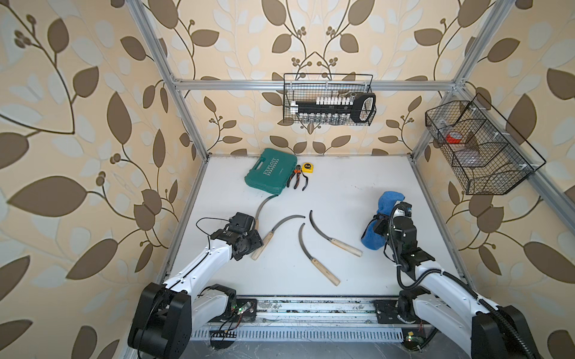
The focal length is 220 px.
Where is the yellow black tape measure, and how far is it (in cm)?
(307, 167), 115.3 cm
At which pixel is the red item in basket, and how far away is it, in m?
(454, 137), 0.822 m
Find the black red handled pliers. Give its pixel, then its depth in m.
(298, 171), 1.145 m
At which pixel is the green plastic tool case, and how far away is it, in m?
(271, 171), 1.091 m
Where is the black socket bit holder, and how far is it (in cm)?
(361, 107), 85.5 cm
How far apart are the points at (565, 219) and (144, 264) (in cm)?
125.7
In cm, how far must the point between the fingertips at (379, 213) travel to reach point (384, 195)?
7.6
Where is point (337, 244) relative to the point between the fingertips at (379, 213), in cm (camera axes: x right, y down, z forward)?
-16.3, 13.1, 2.8
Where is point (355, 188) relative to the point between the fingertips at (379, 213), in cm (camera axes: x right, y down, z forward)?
-3.8, -9.2, 22.2
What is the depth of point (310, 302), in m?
0.78
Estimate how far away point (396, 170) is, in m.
1.18
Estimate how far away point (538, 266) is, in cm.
63.0
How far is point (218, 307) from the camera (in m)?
0.61
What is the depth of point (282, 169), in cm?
110.1
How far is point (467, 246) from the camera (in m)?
0.90
